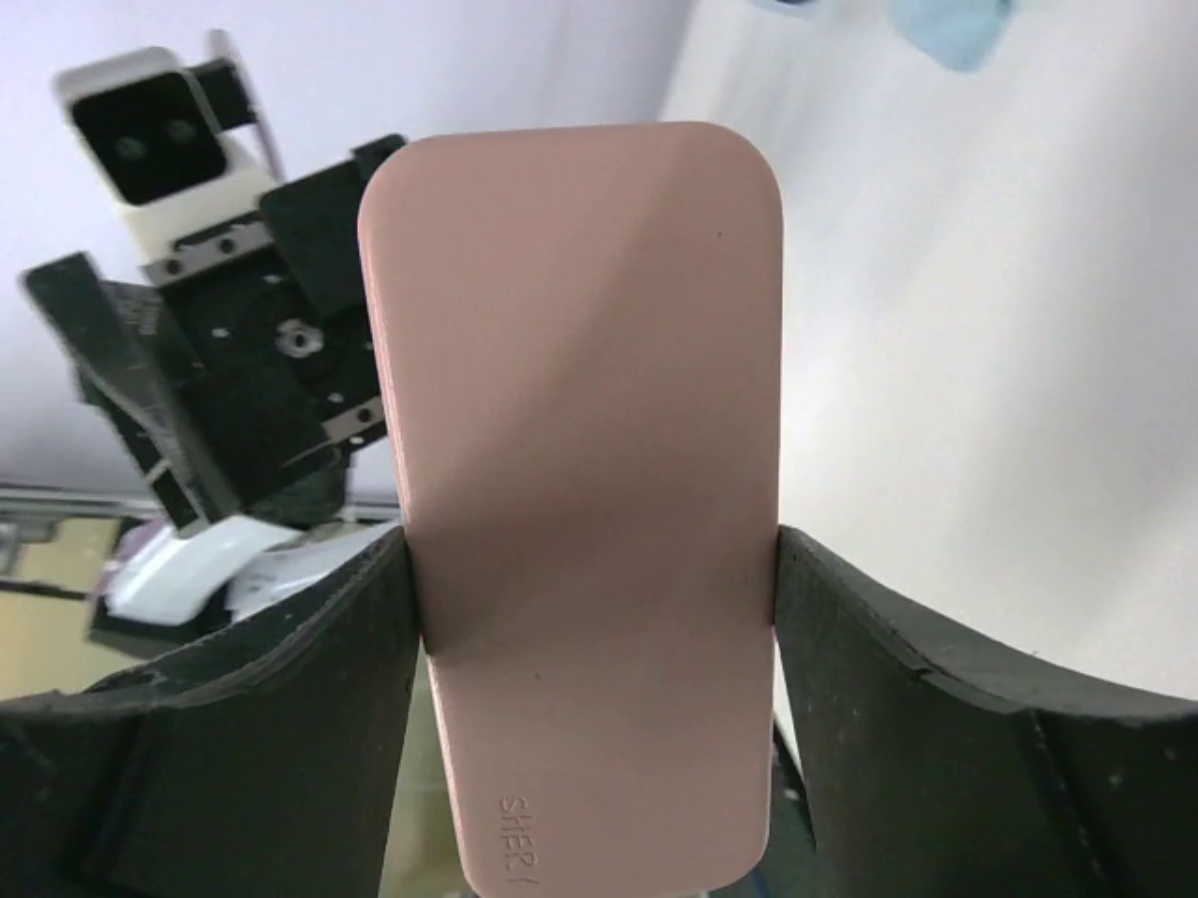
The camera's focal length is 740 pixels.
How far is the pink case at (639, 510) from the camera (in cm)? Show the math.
Physical span ≈ 6.6 cm
Endpoints: (403, 510), (777, 510)
Span in pixels = 777 − 403 = 374 px
Distance = focal length × physical span ÷ span in pixels = 740 × 6.6 ÷ 374 = 13.1 cm
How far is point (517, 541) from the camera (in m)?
0.129
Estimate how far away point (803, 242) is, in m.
0.432
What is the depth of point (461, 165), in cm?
11.1
